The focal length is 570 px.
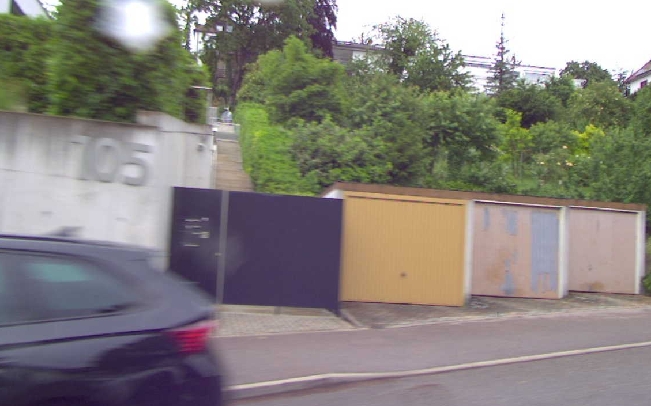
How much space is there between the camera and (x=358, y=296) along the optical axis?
11.6 metres

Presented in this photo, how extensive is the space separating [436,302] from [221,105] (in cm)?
3799

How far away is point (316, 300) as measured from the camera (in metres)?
10.4

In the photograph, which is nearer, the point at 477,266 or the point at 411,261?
the point at 411,261

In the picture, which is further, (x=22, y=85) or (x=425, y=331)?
(x=22, y=85)

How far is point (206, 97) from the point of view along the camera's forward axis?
14142 mm

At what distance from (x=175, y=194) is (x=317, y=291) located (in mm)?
3083

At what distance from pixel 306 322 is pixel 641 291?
10546mm

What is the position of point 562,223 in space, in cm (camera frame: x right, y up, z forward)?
(571, -49, 1393)

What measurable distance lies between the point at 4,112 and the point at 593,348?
8.32 metres

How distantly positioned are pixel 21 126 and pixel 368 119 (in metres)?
17.7

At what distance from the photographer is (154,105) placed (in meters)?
8.22

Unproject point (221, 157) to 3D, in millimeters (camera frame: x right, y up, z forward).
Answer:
(-5060, 2121, 27507)

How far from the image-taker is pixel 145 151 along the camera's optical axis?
284 inches

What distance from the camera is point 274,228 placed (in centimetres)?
1039

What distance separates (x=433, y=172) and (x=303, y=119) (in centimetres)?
1011

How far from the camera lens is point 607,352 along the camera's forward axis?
739cm

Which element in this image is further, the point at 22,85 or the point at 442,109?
the point at 442,109

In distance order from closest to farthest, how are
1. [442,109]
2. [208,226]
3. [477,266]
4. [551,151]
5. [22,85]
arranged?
[208,226], [22,85], [477,266], [442,109], [551,151]

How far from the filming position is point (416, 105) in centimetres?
2398

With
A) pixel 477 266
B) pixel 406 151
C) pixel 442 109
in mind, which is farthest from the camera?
pixel 442 109

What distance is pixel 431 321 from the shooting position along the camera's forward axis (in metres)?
9.22

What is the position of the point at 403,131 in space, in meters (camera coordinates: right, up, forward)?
(2.59, 2.28, 19.10)
